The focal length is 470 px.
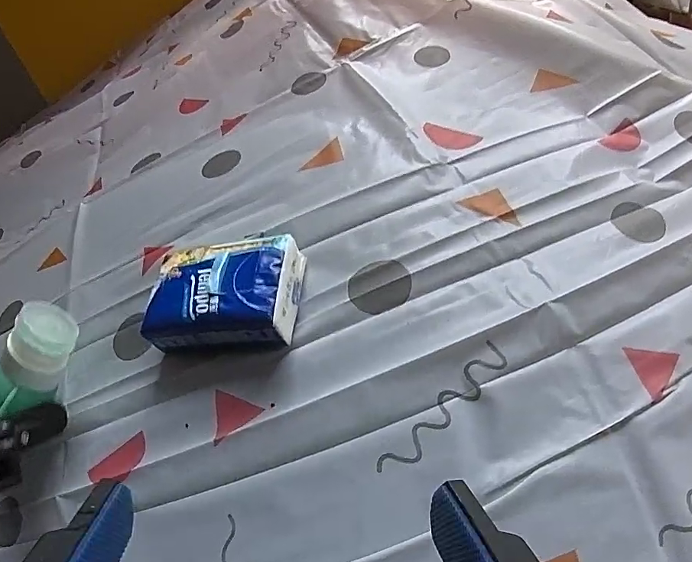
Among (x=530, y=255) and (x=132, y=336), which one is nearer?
(x=530, y=255)

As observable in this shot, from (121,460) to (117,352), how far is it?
68 millimetres

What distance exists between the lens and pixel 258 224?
0.274 m

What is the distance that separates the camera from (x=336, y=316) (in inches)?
8.68

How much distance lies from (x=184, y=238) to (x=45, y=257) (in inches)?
5.83

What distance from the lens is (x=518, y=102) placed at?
283mm

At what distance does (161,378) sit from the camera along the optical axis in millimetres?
224

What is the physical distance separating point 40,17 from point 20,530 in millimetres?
858

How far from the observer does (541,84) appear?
287mm

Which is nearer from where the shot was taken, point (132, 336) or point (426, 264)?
point (426, 264)

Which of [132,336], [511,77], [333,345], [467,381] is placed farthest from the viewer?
[511,77]

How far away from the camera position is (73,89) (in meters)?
0.697

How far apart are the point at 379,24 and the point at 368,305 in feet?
0.902

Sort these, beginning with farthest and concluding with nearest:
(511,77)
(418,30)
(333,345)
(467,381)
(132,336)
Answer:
1. (418,30)
2. (511,77)
3. (132,336)
4. (333,345)
5. (467,381)

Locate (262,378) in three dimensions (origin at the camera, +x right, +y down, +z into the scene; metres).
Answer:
(-0.038, 0.044, 0.210)

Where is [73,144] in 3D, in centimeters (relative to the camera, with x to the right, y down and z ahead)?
(-30.6, -17.1, 46.6)

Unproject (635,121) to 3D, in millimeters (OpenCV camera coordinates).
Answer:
(188, -109, 250)

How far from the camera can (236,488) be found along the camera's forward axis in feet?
0.587

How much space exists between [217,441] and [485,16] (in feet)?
1.163

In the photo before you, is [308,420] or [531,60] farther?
[531,60]

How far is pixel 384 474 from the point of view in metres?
0.170

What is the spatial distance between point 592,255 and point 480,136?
10.5 centimetres

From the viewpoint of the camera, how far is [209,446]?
194 mm
